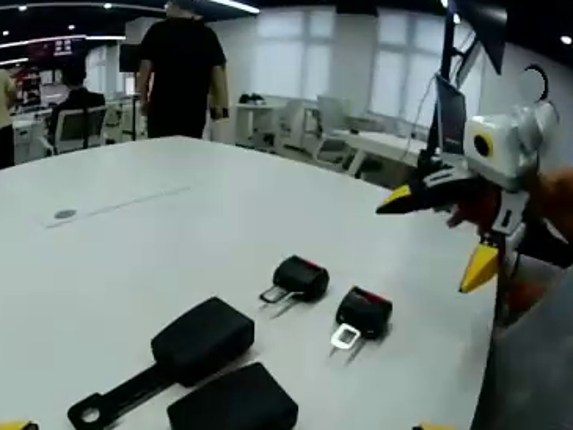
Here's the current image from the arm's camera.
Which lies at the greater depth: point 5,394 or point 429,397? Use a full sentence. -> Seen from the camera, of point 5,394 and point 429,397 the further one is point 429,397.
Verify: point 297,142 has smaller depth from the camera than point 319,222. -> no
I'm trying to figure out if point 16,405 or point 310,295 is closer to the camera. Which? Use a full sentence. -> For point 16,405 versus point 310,295, closer to the camera is point 16,405.
What is the distance between the camera and point 7,36? Use a full sentence. -> Point 7,36 is at a depth of 3626 millimeters.
how far is point 310,295 from point 16,405 in real life
Use a full sentence. -> In the real scene, point 16,405 and point 310,295 are separated by 292 millimeters, point to point.
